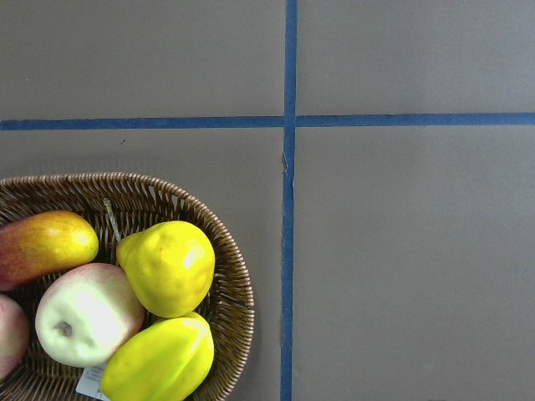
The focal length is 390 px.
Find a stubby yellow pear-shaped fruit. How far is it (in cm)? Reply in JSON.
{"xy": [168, 259], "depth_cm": 28.2}
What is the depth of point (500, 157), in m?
0.331
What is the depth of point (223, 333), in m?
0.341
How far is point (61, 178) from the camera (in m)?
0.326
